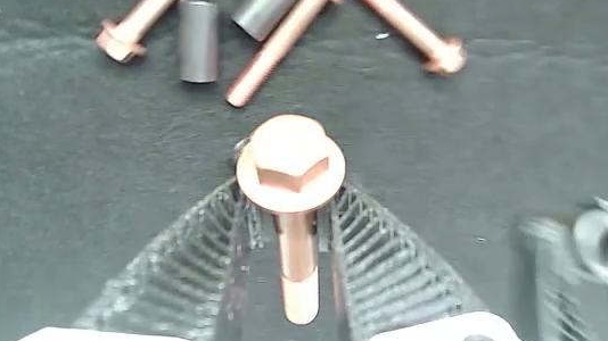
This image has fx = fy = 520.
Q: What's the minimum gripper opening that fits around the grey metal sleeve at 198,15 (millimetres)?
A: The grey metal sleeve at 198,15 is roughly 16 mm across.
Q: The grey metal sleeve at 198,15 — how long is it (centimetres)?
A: The estimate for the length of the grey metal sleeve at 198,15 is 3 cm.
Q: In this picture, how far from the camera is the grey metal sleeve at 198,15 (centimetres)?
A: The camera sees the grey metal sleeve at 198,15 at a depth of 21 cm.
